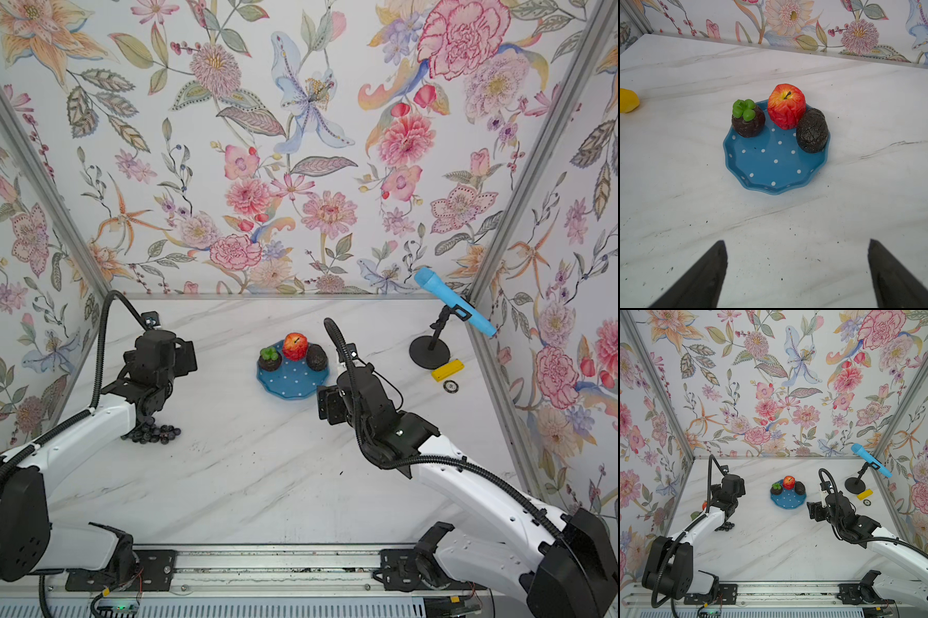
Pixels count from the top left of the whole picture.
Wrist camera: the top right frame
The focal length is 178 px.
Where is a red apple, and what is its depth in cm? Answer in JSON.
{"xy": [786, 106], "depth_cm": 30.3}
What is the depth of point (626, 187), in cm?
32.9
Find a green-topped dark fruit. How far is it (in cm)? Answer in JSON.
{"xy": [747, 118], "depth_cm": 30.9}
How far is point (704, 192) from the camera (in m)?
0.32
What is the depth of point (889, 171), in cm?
31.3
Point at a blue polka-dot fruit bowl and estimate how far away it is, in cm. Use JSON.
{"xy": [774, 162], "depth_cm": 32.4}
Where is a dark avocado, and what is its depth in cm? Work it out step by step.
Location: (811, 133)
Edge pixels: (805, 111), (817, 152)
Apparent size = √((817 - 805)² + (152 - 111)²) = 43 px
True size ≈ 6.9 cm
Depth = focal length · true size / apparent size = 178 · 6.9 / 43 = 28.6 cm
